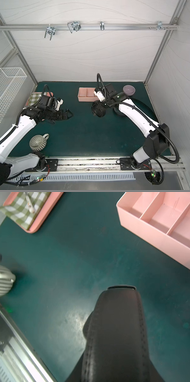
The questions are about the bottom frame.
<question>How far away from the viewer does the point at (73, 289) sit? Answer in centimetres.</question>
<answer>About 35.6 cm</answer>
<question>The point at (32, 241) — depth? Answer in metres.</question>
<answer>About 0.450 m</answer>
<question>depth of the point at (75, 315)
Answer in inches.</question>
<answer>About 13.4 in</answer>
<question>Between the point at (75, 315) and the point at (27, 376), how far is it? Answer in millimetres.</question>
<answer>About 229 mm</answer>
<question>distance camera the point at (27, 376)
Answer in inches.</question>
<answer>About 14.3 in</answer>
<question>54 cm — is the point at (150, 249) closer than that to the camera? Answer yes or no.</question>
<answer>Yes</answer>
